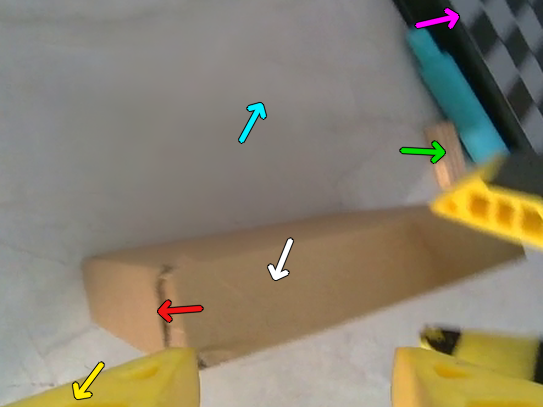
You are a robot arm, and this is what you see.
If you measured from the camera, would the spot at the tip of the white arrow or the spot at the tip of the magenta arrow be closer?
The nearer to the camera, of the spot at the tip of the white arrow and the spot at the tip of the magenta arrow, is the spot at the tip of the white arrow.

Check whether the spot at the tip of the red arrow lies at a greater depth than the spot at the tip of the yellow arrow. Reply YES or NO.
YES

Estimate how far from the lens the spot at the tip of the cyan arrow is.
Along the camera's viewing axis, the spot at the tip of the cyan arrow is 35.8 cm out.

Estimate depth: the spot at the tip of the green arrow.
The estimated depth of the spot at the tip of the green arrow from the camera is 44.5 cm.

